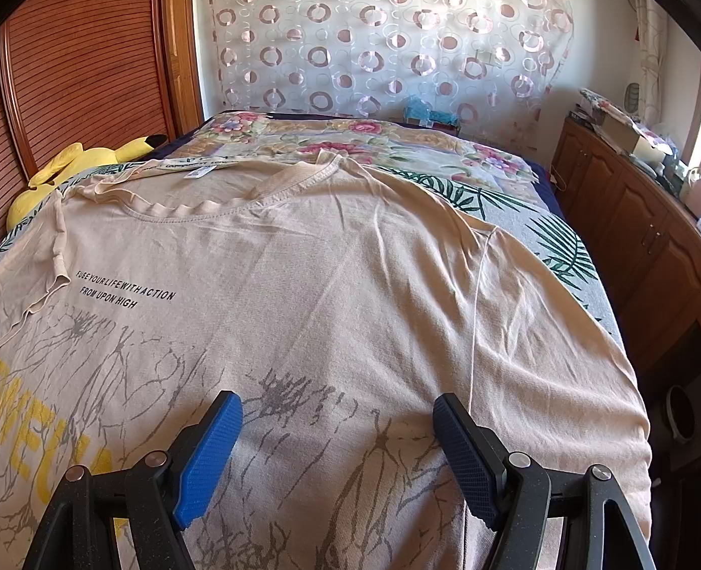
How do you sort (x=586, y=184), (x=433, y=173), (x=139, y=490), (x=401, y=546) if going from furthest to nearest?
(x=586, y=184)
(x=433, y=173)
(x=401, y=546)
(x=139, y=490)

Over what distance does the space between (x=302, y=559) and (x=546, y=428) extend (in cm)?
12.8

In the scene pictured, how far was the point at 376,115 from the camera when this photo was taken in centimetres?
177.3

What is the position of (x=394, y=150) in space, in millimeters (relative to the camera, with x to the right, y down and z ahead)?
(163, -495, 1063)

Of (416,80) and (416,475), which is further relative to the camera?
(416,80)

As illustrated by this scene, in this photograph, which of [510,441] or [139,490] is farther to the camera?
[510,441]

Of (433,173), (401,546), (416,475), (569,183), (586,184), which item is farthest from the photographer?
(569,183)

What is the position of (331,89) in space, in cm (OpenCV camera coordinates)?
(-10.8, -124.8, 169.8)

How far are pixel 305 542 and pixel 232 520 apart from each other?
3.1cm

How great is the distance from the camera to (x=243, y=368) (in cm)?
14.2

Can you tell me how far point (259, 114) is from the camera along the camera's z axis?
1.284m

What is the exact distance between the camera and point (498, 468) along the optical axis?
2.69 inches

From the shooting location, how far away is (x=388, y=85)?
1.620m

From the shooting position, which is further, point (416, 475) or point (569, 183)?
point (569, 183)

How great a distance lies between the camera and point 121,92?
0.746 m

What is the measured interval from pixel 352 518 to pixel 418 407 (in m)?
0.057

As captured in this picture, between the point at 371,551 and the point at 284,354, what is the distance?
3.91 inches

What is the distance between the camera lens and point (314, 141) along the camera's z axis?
3.581ft

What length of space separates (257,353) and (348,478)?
2.96 inches

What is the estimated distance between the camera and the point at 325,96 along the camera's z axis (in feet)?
5.713

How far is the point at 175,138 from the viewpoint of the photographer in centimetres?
114.0

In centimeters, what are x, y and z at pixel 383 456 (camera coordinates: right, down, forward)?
(1.4, 7.0, 11.4)

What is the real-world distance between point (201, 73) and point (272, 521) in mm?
2469
